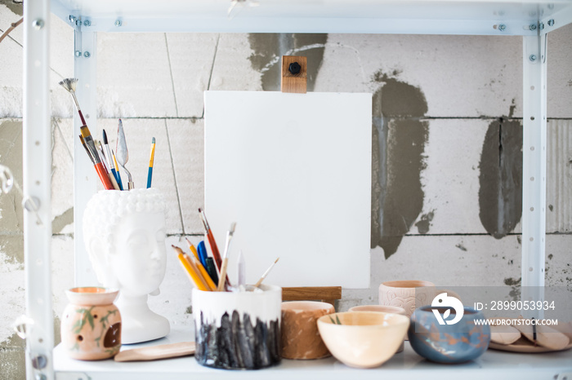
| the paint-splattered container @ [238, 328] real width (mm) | 111 |
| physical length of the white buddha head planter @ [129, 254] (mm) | 222 |
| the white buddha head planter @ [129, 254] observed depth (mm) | 1089 |
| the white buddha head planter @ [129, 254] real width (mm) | 108 |
